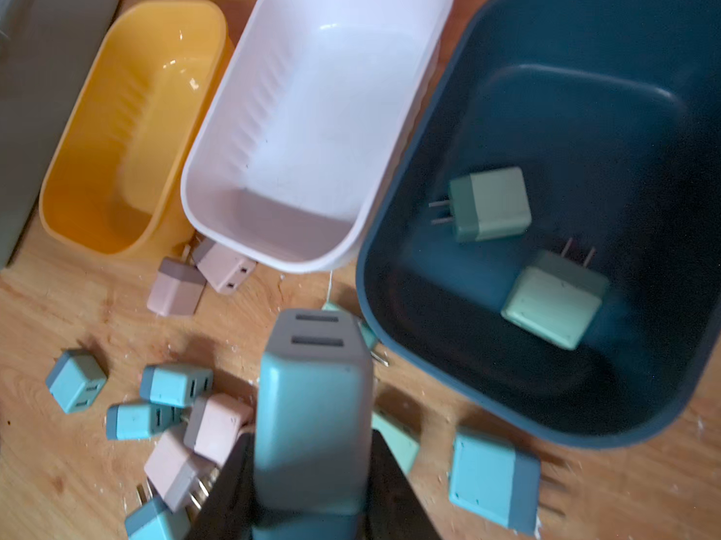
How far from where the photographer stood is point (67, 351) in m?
0.290

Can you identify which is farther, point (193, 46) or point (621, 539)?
point (193, 46)

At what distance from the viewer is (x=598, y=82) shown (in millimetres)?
270

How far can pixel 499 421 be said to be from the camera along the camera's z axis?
244 mm

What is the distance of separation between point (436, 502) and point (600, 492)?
0.096 meters

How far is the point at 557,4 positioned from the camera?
0.236 metres

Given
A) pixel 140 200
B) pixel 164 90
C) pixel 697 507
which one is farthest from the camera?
pixel 164 90

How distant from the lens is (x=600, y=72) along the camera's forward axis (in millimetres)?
268

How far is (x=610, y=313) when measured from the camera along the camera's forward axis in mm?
241

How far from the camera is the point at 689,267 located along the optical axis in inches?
8.16

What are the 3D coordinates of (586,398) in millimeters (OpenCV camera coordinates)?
(131, 71, 222)

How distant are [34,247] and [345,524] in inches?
20.20

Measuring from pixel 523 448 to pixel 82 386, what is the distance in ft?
1.234

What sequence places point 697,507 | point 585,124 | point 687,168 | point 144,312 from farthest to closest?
point 144,312
point 585,124
point 687,168
point 697,507

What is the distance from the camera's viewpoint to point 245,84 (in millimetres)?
282

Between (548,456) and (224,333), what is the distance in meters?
0.258

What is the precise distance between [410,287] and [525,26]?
191 millimetres

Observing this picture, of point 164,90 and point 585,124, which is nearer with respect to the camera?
point 585,124

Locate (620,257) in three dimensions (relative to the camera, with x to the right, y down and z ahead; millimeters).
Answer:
(167, -8, 246)

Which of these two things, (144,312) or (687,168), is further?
(144,312)

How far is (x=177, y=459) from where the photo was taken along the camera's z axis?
0.249 m

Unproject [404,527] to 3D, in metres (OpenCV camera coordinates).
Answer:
(0.008, 0.046, 0.066)

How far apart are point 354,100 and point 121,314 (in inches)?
12.41
